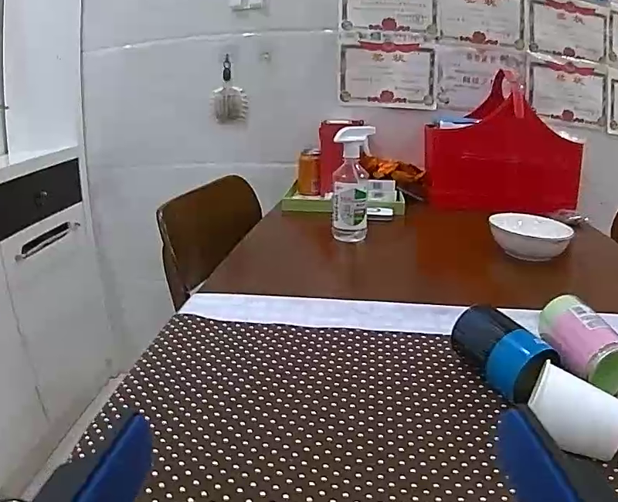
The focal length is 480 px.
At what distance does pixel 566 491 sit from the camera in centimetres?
7.4

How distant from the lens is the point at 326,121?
1289 millimetres

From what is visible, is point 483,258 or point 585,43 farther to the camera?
point 585,43

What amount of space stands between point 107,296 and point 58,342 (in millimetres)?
327

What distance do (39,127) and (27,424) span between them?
992mm

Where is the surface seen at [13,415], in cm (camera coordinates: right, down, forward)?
(-84.5, 44.9, 110.1)

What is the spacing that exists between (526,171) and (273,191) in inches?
29.12

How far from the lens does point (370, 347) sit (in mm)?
536

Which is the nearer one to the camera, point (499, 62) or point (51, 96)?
point (499, 62)

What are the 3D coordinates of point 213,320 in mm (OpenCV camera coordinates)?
(-123, 88, 598)

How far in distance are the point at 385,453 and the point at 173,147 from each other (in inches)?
50.48

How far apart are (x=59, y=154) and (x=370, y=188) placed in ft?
3.180

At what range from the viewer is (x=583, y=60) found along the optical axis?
118.9 centimetres

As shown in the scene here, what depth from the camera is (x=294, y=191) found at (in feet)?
4.258

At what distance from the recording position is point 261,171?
1432mm

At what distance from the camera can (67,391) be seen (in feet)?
4.513

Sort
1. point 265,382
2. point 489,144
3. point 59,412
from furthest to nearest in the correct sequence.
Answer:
point 59,412
point 489,144
point 265,382

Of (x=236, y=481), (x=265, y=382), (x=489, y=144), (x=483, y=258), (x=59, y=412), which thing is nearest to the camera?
(x=236, y=481)

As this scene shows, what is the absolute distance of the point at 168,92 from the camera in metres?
1.390

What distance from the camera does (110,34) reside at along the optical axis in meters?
1.346

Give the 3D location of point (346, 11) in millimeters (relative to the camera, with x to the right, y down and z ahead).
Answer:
(103, -696, 1251)

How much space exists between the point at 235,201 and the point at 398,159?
1.706ft

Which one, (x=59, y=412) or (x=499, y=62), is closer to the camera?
(x=499, y=62)
